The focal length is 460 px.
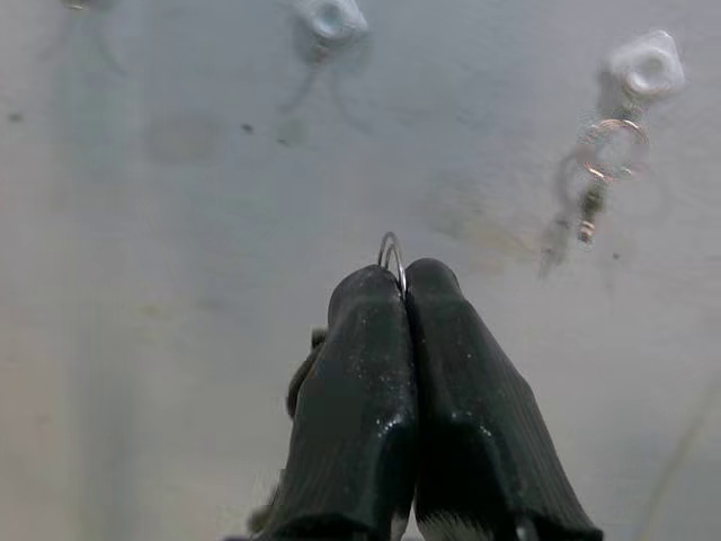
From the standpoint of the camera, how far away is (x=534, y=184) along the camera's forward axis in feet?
1.307

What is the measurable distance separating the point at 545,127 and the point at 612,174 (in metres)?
0.068

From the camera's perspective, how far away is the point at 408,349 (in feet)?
0.220

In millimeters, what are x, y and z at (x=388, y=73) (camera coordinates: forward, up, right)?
(398, 167, 24)

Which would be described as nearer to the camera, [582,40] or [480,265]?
[582,40]

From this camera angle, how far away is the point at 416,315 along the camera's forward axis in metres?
0.075

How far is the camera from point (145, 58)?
0.439 m

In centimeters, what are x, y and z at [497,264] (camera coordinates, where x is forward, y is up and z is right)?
(42.5, 0.1, 12.8)

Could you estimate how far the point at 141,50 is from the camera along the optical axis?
1.436ft

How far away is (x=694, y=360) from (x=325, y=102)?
412mm

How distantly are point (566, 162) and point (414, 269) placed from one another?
1.148 feet

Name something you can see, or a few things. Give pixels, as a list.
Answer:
- key ring [391,251]

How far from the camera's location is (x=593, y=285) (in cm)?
41.2

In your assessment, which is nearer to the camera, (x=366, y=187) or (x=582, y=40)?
(x=582, y=40)

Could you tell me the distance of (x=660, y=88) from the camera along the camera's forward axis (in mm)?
354

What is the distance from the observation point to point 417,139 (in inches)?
16.13

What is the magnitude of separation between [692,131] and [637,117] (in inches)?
1.67
